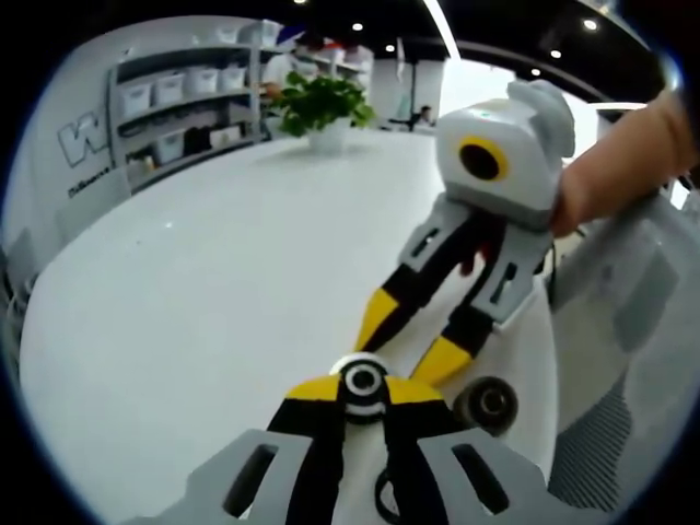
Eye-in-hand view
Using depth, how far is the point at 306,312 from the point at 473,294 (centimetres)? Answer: 12.9 centimetres
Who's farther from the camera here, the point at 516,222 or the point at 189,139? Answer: The point at 189,139
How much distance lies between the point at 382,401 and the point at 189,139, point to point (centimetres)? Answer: 232.6 centimetres
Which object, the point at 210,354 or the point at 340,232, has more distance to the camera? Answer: The point at 340,232
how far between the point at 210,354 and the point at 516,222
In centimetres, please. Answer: 23.2 centimetres
